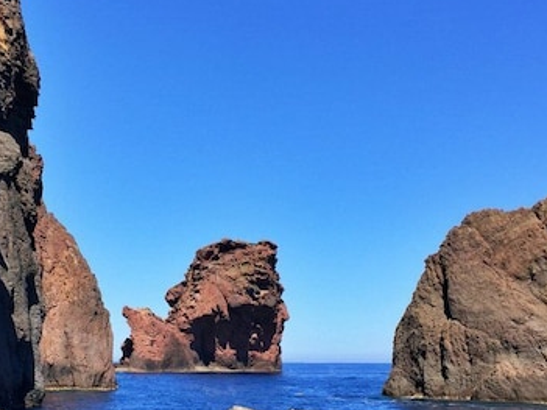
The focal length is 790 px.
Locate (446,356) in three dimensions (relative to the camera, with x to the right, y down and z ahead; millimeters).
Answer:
(16835, 15058, 79770)

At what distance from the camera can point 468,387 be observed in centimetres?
7724

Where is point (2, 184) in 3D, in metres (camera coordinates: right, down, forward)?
(-18.19, -1.40, 51.26)

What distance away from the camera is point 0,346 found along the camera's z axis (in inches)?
1920

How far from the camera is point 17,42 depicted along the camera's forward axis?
59.0 meters

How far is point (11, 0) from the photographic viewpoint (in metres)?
59.4

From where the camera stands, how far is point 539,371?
2909 inches

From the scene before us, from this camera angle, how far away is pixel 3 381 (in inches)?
1960

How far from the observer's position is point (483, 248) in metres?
80.6

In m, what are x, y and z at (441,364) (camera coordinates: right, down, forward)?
(16.53, 15.96, 80.35)

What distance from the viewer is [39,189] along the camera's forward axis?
222 ft

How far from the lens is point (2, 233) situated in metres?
52.4
